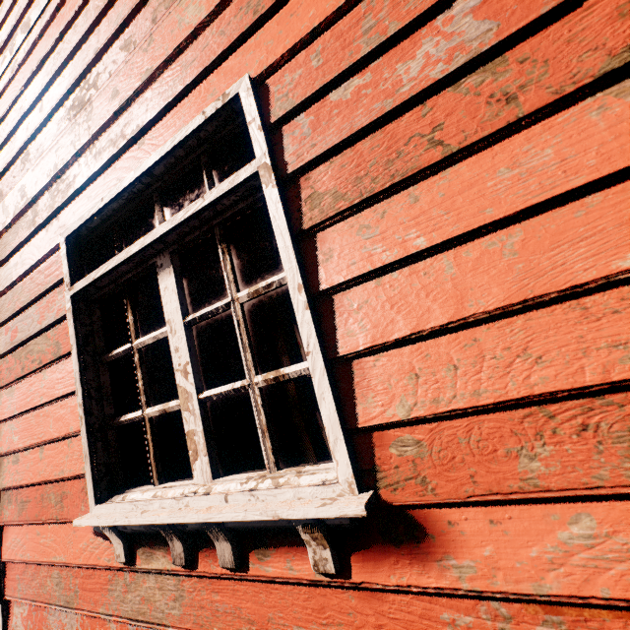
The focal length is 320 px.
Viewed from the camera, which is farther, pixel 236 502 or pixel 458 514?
pixel 236 502

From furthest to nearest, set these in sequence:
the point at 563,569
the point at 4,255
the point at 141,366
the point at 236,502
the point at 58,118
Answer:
the point at 4,255, the point at 58,118, the point at 141,366, the point at 236,502, the point at 563,569

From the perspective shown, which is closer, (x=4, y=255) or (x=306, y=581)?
(x=306, y=581)

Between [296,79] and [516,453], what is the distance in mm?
1314

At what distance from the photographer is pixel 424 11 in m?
0.89

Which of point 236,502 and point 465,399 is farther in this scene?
point 236,502

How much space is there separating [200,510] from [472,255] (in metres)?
1.22

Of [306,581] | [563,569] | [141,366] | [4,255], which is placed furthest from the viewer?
[4,255]

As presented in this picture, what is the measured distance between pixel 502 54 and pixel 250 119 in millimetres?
788

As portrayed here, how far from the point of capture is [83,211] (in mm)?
1725

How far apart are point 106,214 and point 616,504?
2.17 m

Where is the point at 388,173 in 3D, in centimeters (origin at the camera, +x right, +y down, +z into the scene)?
(21, -41, 92)

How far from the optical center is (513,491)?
740 millimetres

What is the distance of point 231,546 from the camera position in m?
1.10

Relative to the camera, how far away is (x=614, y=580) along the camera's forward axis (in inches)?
25.7

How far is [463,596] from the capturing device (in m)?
0.79

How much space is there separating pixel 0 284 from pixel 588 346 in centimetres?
320

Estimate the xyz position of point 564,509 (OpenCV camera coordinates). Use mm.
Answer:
(561, 437, 708)

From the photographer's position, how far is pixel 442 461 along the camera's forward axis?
823mm

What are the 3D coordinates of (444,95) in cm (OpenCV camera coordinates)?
(36, -60, 87)

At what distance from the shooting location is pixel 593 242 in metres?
0.70

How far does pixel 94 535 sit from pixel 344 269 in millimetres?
1804

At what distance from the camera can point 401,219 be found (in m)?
0.90
